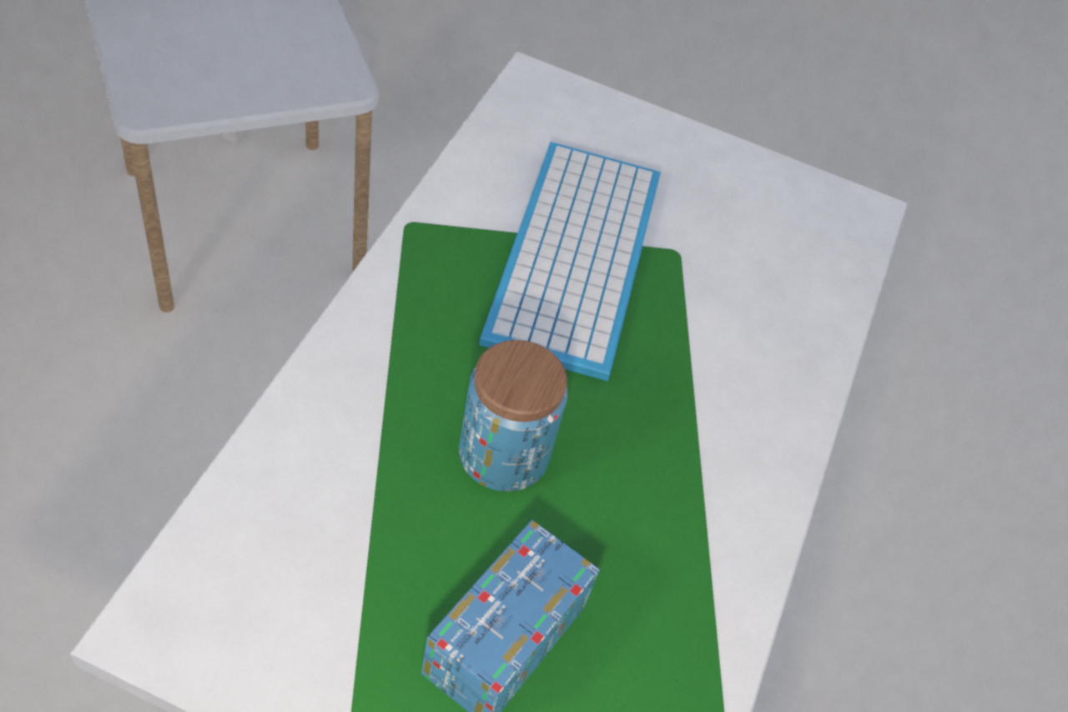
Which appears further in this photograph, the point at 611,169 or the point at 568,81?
the point at 568,81

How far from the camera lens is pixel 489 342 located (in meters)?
1.100

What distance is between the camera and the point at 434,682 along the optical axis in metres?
0.894

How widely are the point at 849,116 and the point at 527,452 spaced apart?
7.083ft

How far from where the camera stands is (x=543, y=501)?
1013 millimetres

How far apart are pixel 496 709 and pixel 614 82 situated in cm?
216.5

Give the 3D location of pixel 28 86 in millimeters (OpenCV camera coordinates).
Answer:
(-1111, -594, 2497)

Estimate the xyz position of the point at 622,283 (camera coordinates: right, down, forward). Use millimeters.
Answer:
(91, -74, 1162)

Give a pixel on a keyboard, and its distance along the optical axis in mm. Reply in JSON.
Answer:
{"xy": [575, 259], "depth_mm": 1178}

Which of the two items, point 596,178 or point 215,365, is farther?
point 215,365

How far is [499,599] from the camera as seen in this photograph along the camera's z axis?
0.870 m

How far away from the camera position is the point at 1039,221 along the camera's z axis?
270.6 cm

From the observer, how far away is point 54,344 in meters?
2.099

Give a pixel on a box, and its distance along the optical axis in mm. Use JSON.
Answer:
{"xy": [508, 621], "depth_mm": 861}

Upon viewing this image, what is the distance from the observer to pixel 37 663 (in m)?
1.743

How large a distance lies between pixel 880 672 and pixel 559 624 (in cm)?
123.9

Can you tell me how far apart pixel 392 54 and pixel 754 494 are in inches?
77.55

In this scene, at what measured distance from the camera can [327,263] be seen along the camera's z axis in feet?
7.581

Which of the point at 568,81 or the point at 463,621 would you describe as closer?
the point at 463,621
